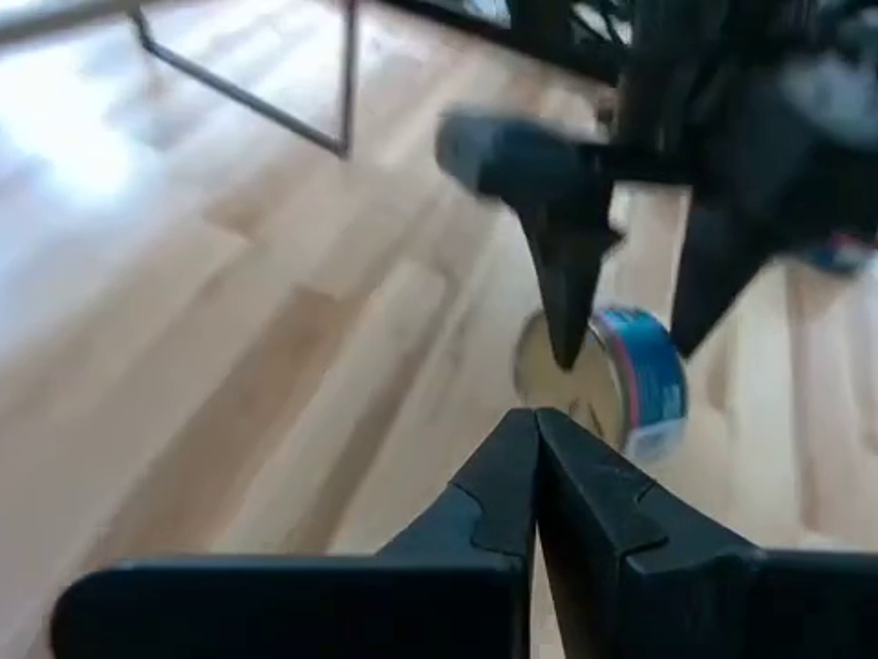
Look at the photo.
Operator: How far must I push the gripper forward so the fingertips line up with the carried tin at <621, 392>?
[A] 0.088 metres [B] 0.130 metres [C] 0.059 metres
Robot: B
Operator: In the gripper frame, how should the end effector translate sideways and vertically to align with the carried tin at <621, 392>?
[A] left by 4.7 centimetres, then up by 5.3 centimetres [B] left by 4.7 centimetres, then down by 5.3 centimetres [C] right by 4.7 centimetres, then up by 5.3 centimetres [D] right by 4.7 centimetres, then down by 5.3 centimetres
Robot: D
